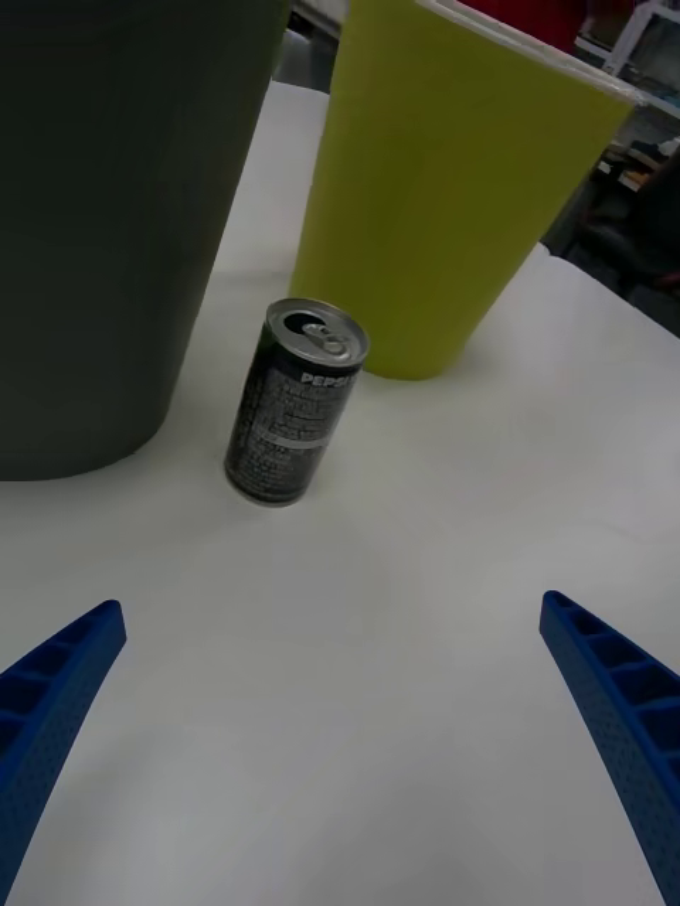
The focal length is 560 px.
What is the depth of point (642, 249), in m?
2.285
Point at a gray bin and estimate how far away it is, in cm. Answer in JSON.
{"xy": [115, 214], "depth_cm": 19.2}
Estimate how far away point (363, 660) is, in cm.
26.8
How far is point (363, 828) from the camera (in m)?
0.217
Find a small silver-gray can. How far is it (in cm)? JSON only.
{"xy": [296, 404], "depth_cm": 26.7}
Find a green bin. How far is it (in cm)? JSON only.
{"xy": [454, 186], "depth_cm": 33.3}
